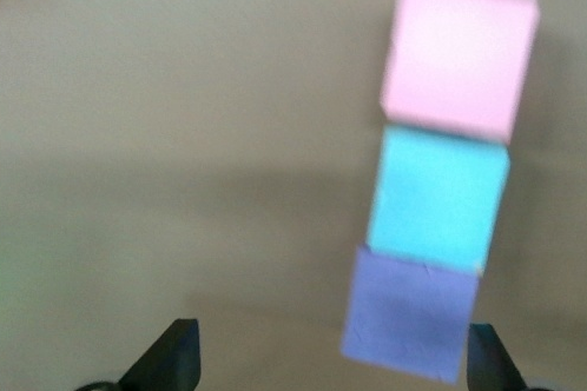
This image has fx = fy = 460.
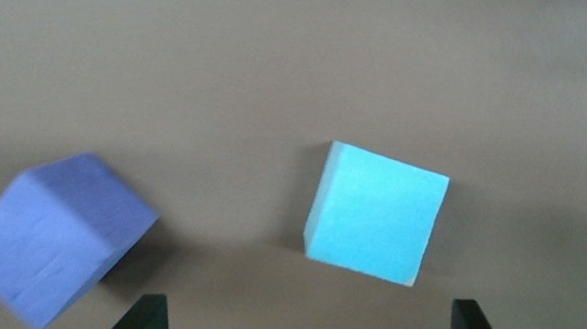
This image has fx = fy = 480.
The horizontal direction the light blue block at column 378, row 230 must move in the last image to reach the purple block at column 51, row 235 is left.
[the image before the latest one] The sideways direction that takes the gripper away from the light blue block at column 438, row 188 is left.
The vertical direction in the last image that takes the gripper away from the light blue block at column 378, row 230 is down.
